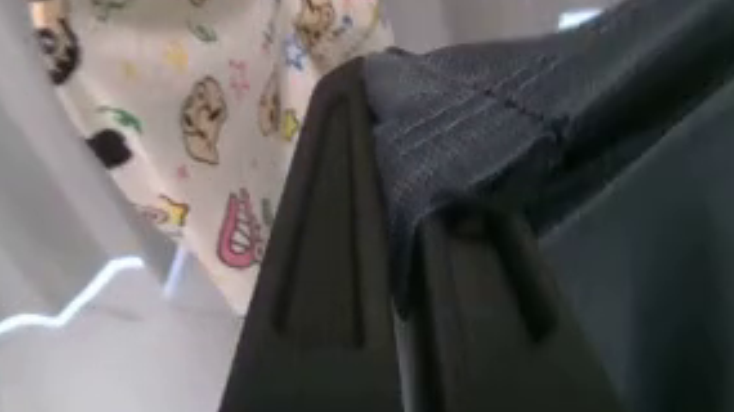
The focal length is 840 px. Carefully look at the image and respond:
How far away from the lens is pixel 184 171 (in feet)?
1.478

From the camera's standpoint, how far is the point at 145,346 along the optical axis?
4.308ft

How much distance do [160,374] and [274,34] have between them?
818 millimetres

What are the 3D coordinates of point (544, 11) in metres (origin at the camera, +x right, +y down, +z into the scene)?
(0.321, -0.354, 1.527)

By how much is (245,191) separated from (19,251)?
0.885 metres

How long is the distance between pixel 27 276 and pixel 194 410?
344mm

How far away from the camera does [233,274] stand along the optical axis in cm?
49.6

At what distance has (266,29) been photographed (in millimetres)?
568

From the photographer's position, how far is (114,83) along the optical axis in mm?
394

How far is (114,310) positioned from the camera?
1.366m

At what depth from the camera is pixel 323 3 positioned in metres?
0.656

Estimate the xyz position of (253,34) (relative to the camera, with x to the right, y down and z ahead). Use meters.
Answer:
(-0.075, -0.114, 0.549)

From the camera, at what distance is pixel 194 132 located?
1.515 ft

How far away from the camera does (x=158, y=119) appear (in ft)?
1.408

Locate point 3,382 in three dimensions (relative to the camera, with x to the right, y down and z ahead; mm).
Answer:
(-565, 274, 1310)

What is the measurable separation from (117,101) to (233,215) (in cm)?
12.0
